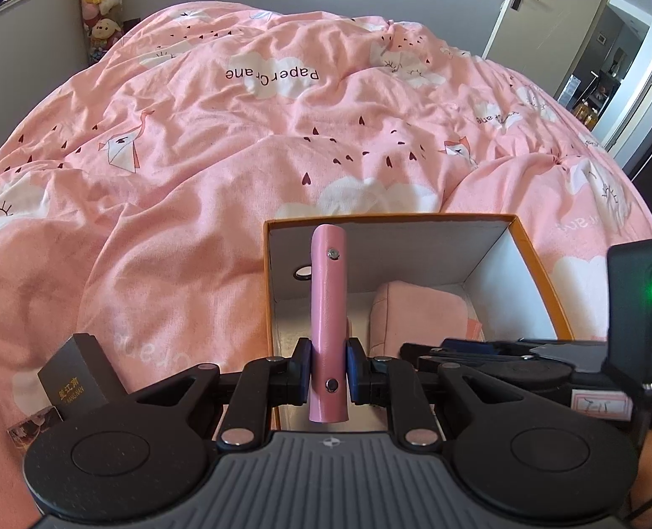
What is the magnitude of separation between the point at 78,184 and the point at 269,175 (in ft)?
0.766

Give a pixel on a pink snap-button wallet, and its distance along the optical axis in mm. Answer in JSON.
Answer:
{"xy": [329, 322], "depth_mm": 136}

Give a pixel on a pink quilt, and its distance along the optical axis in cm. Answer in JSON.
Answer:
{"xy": [244, 158], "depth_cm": 31.6}

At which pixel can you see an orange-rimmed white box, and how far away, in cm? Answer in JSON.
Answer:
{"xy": [535, 259], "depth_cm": 21.1}

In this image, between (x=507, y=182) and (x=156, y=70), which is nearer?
(x=507, y=182)

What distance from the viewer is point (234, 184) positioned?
29.9 centimetres

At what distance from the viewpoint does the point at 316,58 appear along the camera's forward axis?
490 mm

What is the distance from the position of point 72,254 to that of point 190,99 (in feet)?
0.997

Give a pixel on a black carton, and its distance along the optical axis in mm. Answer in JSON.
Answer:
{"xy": [76, 377], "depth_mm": 177}

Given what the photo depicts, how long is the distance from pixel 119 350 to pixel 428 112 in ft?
1.912

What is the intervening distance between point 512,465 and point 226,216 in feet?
0.934

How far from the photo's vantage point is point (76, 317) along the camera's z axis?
0.733ft

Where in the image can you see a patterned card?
(32, 423)

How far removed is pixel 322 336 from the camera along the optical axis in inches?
5.30

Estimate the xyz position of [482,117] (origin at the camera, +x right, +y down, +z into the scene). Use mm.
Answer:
(339, -324, 568)

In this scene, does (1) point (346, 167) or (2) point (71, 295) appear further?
(1) point (346, 167)

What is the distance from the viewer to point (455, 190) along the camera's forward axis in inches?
14.92

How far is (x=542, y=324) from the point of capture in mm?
206

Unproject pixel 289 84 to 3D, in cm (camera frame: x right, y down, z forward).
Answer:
(-6.3, -30.6, 46.5)

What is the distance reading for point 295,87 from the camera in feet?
1.529

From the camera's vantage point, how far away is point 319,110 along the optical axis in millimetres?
427

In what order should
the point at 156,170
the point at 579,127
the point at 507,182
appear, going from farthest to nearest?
the point at 579,127
the point at 507,182
the point at 156,170
